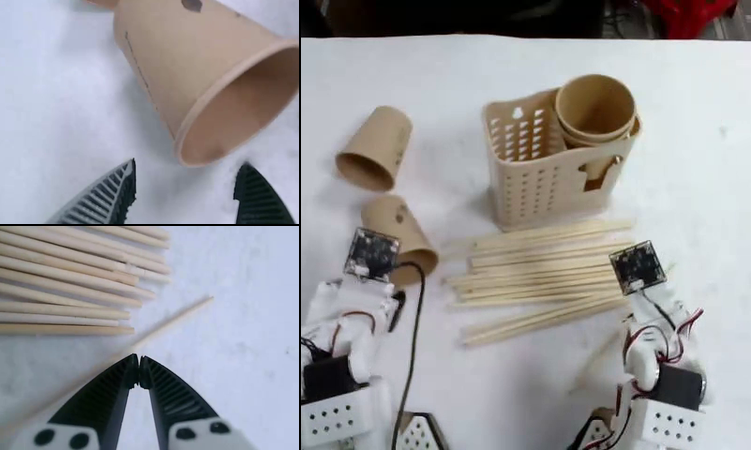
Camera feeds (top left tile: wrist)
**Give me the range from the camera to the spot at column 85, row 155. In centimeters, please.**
I'd estimate 19.0 centimeters.

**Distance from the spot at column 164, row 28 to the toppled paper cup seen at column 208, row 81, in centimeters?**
I'd say 3.7 centimeters.

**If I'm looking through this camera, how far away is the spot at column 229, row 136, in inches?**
Approximately 5.9 inches.

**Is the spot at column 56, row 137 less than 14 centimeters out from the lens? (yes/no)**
no

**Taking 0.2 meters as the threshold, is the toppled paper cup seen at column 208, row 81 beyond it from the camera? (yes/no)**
no

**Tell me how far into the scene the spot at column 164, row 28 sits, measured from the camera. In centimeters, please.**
11.6 centimeters, roughly.

